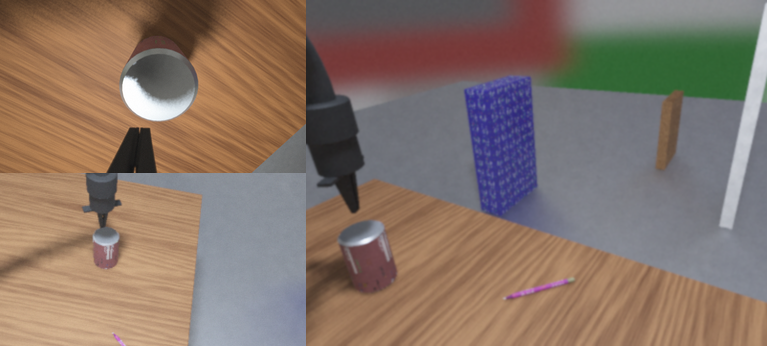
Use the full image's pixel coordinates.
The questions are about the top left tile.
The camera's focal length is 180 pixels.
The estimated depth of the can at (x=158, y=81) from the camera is 162 mm.
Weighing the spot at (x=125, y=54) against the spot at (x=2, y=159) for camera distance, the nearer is the spot at (x=125, y=54).
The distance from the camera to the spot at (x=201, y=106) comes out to 295 mm.
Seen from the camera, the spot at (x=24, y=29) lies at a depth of 252 mm.
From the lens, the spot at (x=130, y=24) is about 249 mm away.
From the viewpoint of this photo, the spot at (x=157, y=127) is 310 mm away.
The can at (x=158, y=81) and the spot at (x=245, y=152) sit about 266 mm from each other.
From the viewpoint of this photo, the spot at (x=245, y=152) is 329 mm away.
